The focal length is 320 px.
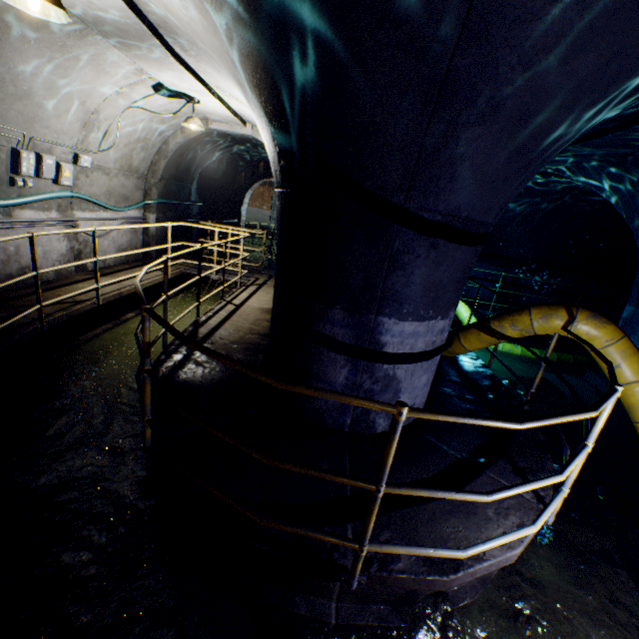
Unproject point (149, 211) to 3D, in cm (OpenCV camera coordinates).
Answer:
(-469, -298, 880)

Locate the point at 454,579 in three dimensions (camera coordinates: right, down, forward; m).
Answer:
(0.89, 1.71, 2.11)

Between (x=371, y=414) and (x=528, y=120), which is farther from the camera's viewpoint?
(x=371, y=414)

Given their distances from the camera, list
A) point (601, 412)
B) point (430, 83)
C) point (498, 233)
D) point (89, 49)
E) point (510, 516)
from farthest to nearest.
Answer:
point (498, 233), point (89, 49), point (510, 516), point (601, 412), point (430, 83)

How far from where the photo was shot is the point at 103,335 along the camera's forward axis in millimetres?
6129

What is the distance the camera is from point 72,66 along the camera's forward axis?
477 centimetres

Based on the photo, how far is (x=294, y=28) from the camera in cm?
205

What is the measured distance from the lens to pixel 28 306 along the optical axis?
4945 mm

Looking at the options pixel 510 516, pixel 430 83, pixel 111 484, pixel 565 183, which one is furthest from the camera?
pixel 565 183

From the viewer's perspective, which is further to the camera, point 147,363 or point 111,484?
point 111,484

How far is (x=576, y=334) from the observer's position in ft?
12.0

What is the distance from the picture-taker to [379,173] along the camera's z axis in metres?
2.40

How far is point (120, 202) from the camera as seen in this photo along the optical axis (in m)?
7.81

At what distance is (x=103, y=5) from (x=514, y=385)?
8720 mm

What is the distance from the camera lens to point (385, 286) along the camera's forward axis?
110 inches

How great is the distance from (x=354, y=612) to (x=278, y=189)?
3.73 meters

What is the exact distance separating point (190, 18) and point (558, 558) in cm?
625

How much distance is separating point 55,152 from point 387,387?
7017mm

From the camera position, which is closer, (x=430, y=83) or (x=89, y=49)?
(x=430, y=83)

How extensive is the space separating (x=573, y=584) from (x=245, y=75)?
5.48 meters

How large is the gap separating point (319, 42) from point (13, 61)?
192 inches

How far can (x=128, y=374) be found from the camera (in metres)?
5.36

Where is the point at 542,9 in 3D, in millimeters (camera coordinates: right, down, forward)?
(1155, -1604, 1653)
